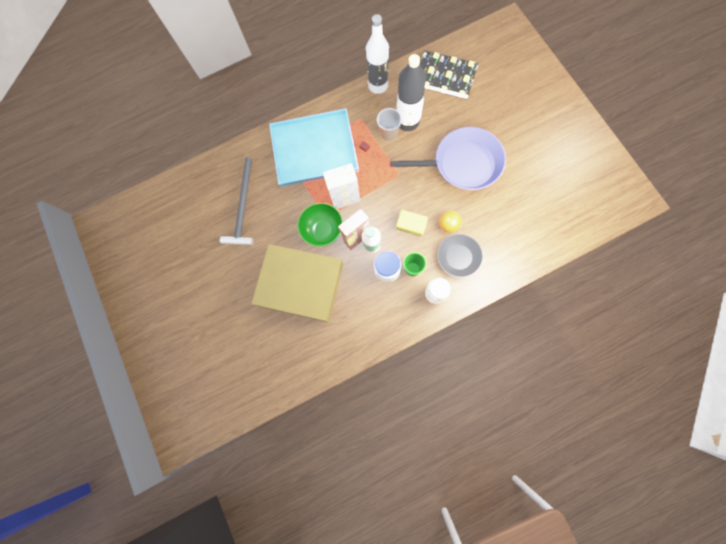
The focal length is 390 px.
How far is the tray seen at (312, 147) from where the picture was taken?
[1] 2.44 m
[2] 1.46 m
2
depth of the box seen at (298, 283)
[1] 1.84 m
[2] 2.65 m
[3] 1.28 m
3
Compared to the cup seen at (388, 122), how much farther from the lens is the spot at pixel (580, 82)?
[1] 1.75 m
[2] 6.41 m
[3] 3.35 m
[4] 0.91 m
4
